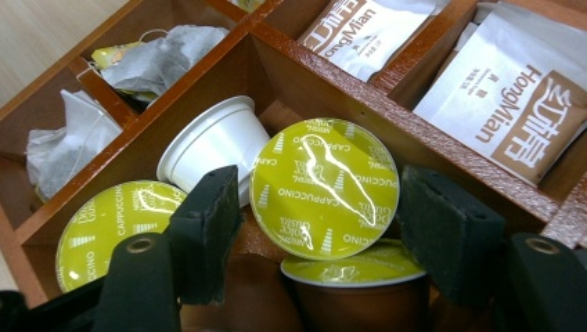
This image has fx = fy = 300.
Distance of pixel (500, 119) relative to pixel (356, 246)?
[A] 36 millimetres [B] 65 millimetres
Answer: B
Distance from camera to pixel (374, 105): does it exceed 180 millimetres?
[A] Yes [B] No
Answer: B
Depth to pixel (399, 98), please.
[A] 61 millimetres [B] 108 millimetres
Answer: B
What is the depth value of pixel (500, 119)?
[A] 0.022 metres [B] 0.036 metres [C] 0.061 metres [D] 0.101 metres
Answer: D
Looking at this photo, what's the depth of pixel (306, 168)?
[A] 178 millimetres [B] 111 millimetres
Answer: B
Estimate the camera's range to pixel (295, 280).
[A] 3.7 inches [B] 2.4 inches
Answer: A
